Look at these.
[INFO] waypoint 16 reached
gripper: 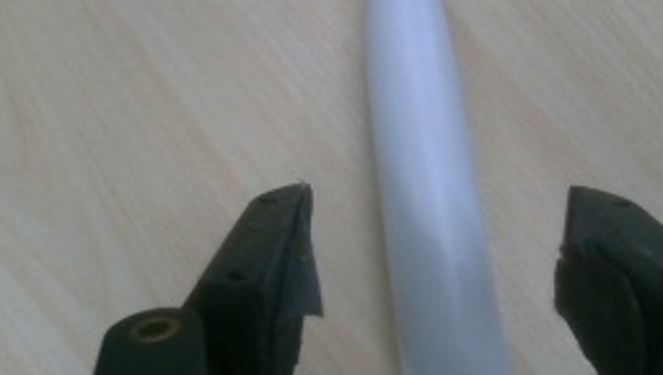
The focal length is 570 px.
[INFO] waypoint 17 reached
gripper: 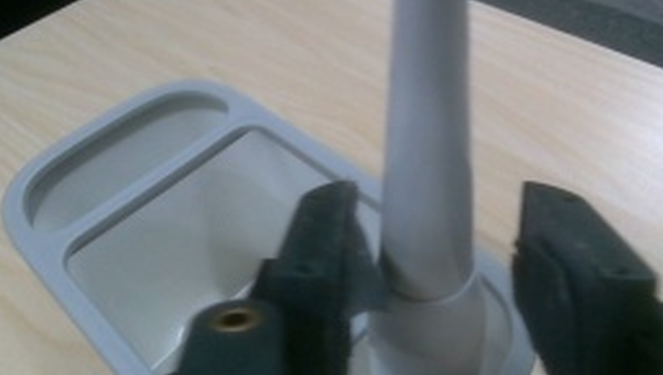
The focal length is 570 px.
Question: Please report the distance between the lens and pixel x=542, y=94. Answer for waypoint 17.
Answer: 325 mm

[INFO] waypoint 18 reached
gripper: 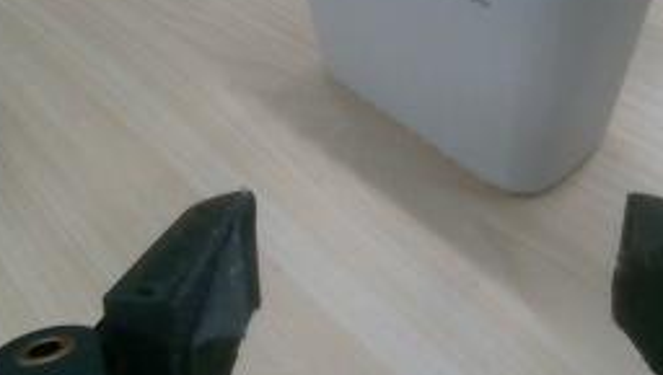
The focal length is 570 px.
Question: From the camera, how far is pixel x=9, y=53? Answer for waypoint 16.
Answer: 176 mm

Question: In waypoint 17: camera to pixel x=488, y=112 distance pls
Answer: 322 mm

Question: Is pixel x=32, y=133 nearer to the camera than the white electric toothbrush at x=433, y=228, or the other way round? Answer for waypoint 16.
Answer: The white electric toothbrush at x=433, y=228

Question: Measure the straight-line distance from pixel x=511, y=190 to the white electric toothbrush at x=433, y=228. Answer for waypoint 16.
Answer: 33 mm

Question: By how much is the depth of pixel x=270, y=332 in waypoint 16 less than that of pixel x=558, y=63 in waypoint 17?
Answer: 270 mm

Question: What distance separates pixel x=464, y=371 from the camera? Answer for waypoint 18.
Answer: 192 mm

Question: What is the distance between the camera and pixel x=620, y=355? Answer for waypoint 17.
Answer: 66 mm

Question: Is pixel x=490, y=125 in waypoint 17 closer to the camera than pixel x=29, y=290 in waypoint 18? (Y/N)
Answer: N

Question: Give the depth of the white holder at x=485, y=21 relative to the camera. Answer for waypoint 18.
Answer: 174 mm

